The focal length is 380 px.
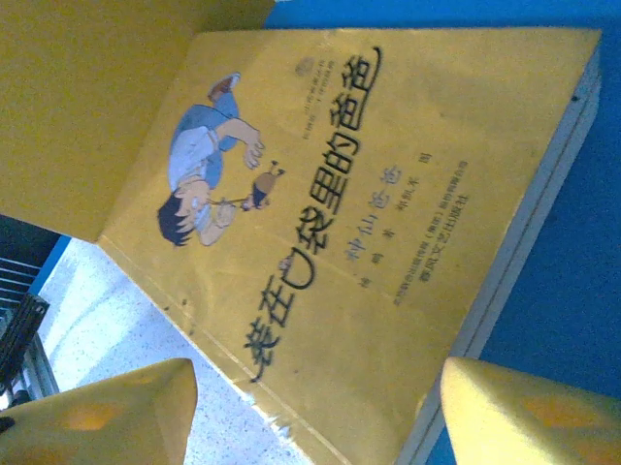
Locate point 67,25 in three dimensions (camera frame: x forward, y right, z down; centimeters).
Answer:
(18.7, -12.2, -10.5)

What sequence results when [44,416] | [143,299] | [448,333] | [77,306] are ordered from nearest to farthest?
[44,416]
[448,333]
[143,299]
[77,306]

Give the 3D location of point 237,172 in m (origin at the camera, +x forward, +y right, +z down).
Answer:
(0.170, -0.033, -0.028)

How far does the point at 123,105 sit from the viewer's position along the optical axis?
0.707 feet

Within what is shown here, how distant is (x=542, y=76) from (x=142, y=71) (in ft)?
0.666

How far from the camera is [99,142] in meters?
0.213

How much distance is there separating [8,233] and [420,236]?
0.772 metres

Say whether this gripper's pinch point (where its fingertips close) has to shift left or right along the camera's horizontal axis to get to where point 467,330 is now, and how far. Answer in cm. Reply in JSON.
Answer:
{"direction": "right", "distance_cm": 4.0}

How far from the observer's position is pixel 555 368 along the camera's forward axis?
0.107 metres

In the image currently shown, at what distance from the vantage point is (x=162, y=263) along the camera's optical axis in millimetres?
182

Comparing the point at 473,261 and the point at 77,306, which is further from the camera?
the point at 77,306

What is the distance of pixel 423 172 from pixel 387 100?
3.4 centimetres

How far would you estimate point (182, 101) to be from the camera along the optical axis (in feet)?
0.711

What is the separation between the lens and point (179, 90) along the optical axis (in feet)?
0.728

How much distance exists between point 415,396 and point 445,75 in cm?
9.9

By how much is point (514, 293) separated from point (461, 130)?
5.4 centimetres

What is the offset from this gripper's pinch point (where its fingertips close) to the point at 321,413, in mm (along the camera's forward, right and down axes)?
(18, 1, 17)

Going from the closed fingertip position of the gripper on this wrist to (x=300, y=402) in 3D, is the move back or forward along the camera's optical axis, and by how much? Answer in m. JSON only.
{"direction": "forward", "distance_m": 0.023}

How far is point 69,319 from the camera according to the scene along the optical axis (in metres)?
0.559

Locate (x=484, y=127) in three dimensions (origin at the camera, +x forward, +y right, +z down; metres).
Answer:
(0.110, 0.050, -0.032)

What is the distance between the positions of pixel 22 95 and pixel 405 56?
181 mm

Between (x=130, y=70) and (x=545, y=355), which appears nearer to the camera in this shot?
(x=545, y=355)

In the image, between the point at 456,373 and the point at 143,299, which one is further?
the point at 143,299

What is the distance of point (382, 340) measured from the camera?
10.7 centimetres

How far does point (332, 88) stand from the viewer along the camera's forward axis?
0.496 ft

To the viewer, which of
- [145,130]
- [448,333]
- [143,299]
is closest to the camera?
[448,333]

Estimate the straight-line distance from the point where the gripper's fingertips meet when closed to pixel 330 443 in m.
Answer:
0.028
